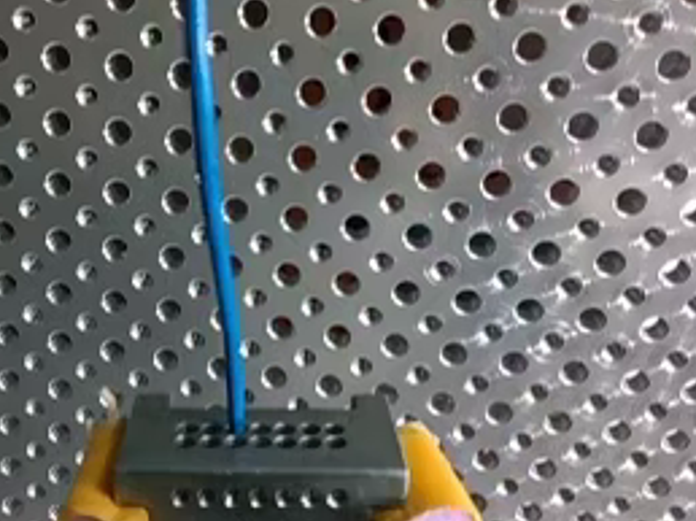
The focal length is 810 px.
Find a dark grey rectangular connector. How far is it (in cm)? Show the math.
Position in the image: (295, 479)
Edge pixels: (117, 465), (403, 465)
Size in pixels = 403 - 117 = 286 px
Physical size: about 4.0 cm
Depth = focal length * physical size / size in pixels = 810 * 4.0 / 286 = 11.3 cm
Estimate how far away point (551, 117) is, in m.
0.241
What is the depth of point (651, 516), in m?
0.298
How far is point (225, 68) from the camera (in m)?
0.248
